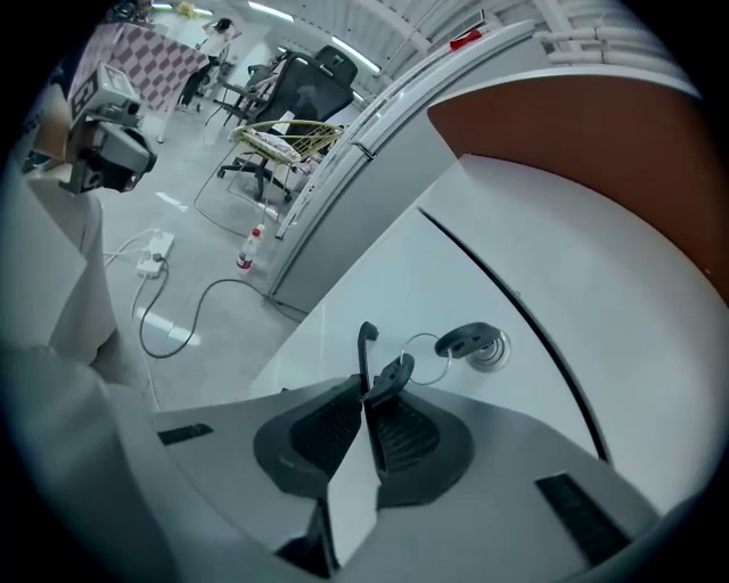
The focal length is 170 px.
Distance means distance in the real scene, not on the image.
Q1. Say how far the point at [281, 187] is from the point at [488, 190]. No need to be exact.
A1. 71 inches.

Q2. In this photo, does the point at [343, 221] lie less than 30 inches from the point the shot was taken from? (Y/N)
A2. Y.

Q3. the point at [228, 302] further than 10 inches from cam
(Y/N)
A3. Y.

